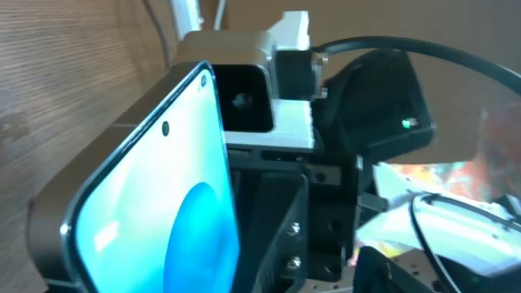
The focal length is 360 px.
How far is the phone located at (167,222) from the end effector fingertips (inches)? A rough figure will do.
Close to 1 in.

